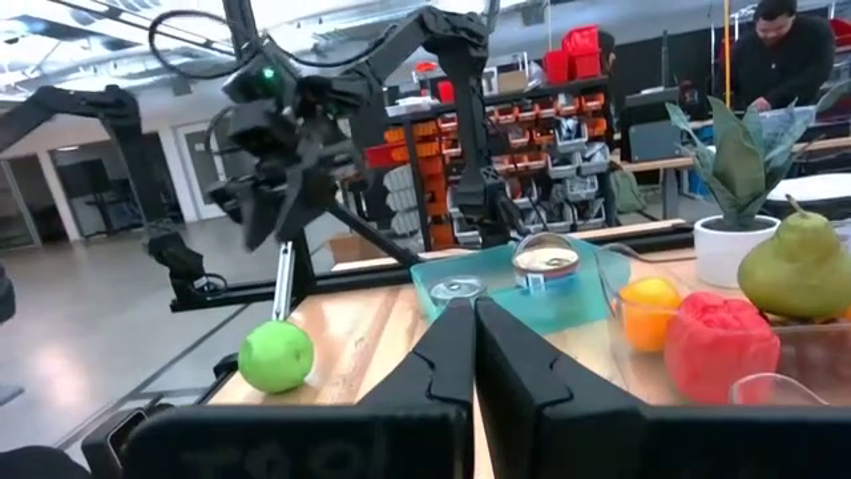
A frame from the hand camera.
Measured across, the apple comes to 7.6 cm.
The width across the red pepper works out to 8.1 cm.
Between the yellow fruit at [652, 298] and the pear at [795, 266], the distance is 11.0 cm.
